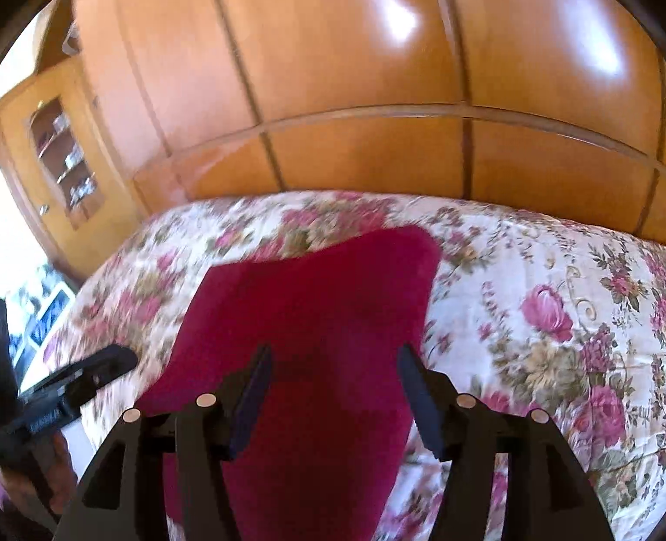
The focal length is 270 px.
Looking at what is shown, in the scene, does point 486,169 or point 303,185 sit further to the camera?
point 303,185

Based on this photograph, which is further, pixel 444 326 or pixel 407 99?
pixel 407 99

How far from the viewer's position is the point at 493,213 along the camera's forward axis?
319mm

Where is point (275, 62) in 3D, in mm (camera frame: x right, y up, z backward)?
(-100, 369, -359)

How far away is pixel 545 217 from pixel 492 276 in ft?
0.552

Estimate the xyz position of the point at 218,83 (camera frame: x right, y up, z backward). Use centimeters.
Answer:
(-23.6, 39.4, -42.1)

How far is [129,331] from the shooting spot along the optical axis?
319 mm

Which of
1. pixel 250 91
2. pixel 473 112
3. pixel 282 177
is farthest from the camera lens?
pixel 282 177

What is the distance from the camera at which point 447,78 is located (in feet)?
0.936

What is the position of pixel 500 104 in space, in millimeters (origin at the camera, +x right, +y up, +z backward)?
(238, 241, -272)

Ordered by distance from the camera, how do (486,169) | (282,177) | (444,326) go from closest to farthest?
1. (444,326)
2. (486,169)
3. (282,177)

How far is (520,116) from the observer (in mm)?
266

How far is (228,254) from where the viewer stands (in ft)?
1.286

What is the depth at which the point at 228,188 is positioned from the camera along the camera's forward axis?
2.086 feet

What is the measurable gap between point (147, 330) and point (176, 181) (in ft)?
1.876

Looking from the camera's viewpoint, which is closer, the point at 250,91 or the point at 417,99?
the point at 417,99

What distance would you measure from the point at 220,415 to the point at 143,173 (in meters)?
1.013

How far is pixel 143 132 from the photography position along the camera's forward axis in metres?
0.592

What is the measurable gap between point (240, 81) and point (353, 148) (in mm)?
270

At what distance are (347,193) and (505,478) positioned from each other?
45.5cm

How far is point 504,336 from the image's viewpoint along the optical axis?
0.636 ft

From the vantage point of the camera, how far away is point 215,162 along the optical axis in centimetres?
58.8

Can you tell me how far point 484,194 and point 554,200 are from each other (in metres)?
0.129
